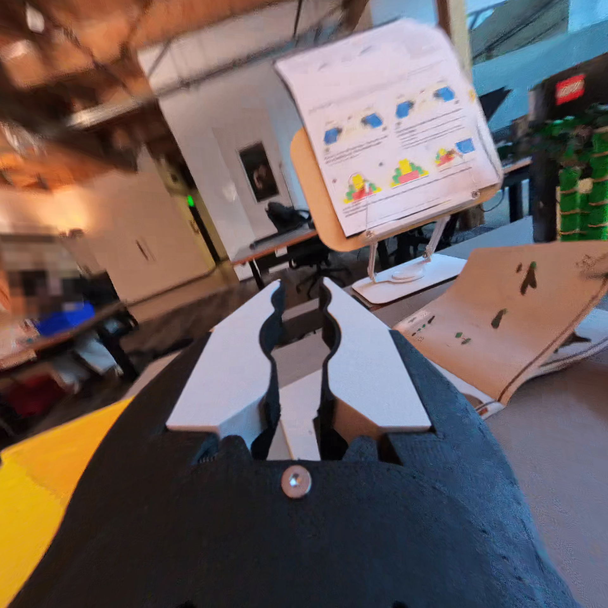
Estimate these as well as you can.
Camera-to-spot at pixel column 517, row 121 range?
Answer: 176.1 centimeters.
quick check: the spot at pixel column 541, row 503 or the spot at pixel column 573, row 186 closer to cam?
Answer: The spot at pixel column 541, row 503.
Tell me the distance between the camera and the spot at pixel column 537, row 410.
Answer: 21.9 centimeters.
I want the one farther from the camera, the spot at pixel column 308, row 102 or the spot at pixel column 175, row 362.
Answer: The spot at pixel column 308, row 102.
